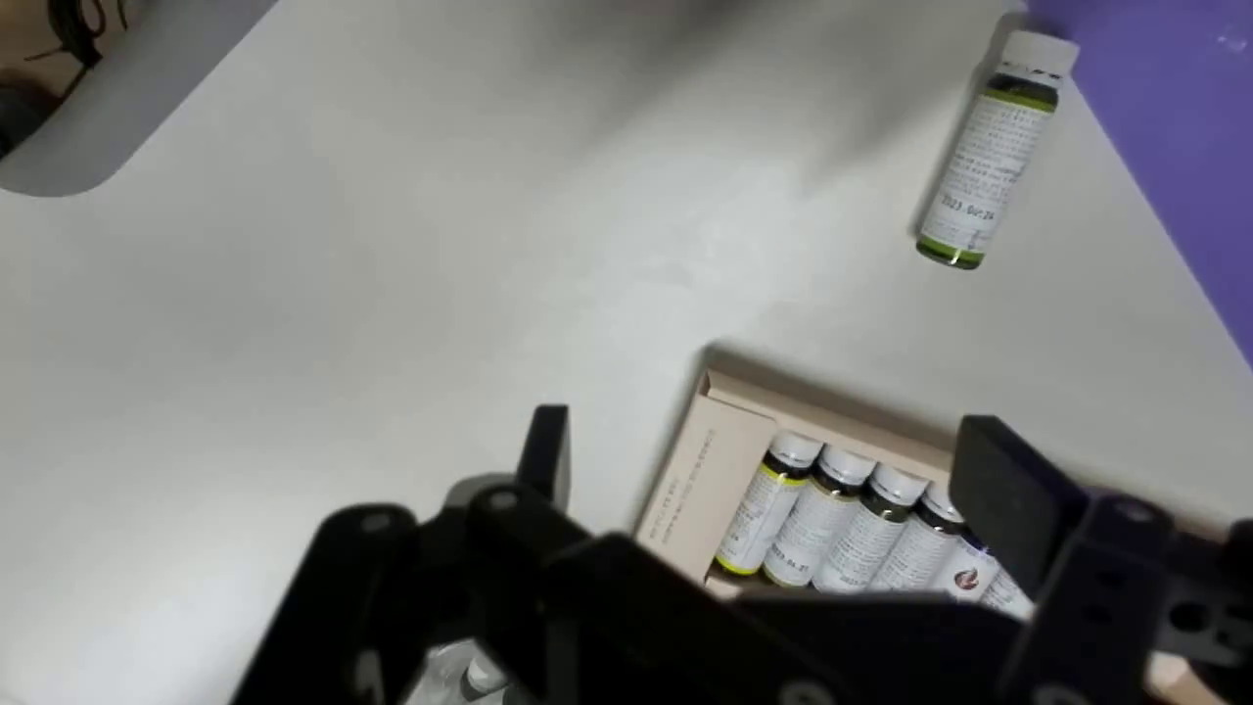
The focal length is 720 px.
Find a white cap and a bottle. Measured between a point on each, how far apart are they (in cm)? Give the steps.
White cap: at (1042, 52), depth: about 23.4 cm
Bottle: at (1015, 104), depth: about 23.7 cm
Gap in the image plane: about 1.7 cm
Depth gap = 23.7 - 23.4 = 0.3 cm
Total distance = sqrt(gap in the image plane^2 + depth gap^2) = sqrt(1.7^2 + 0.3^2) = 1.7 cm
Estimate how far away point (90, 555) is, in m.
0.391
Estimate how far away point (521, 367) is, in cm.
32.1
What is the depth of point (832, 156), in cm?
27.2
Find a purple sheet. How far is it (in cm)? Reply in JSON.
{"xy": [1163, 71], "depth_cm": 25.0}
